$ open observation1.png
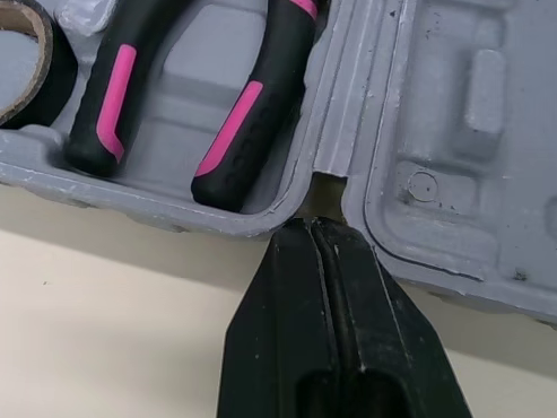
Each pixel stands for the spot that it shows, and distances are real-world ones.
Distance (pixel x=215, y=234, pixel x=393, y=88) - 53 mm.
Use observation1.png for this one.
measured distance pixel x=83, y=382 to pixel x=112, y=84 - 70 mm.
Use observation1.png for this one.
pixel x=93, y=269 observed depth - 111 mm.
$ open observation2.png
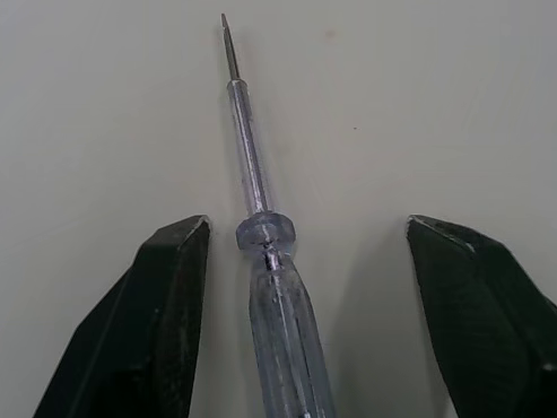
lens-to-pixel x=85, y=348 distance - 65 mm.
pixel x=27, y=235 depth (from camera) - 103 mm.
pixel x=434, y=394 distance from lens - 89 mm.
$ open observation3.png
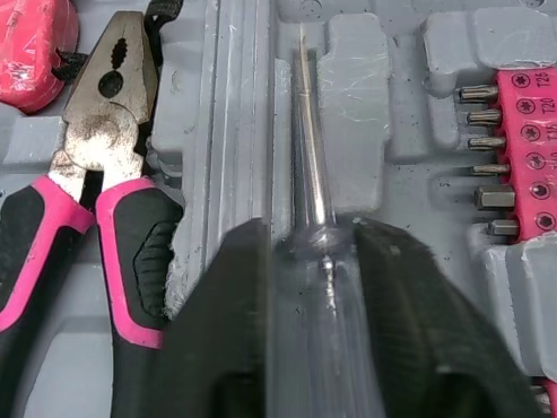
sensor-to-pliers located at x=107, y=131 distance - 126 mm.
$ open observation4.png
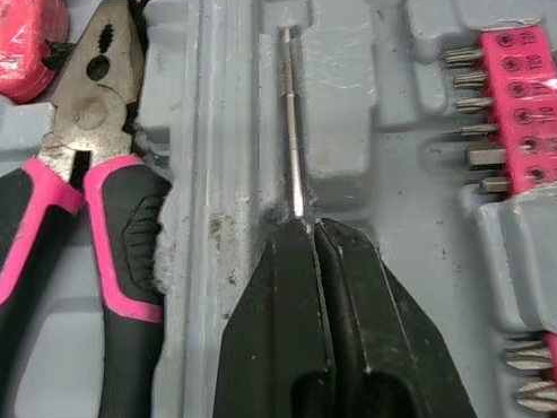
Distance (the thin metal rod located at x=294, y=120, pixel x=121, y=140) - 49 mm.
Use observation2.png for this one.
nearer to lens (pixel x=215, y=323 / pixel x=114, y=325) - Pixel x=114, y=325.
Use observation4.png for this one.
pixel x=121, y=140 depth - 124 mm.
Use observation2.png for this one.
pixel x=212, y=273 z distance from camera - 101 mm.
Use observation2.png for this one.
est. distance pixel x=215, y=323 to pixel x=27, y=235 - 49 mm.
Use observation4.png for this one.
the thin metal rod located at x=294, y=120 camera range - 118 mm.
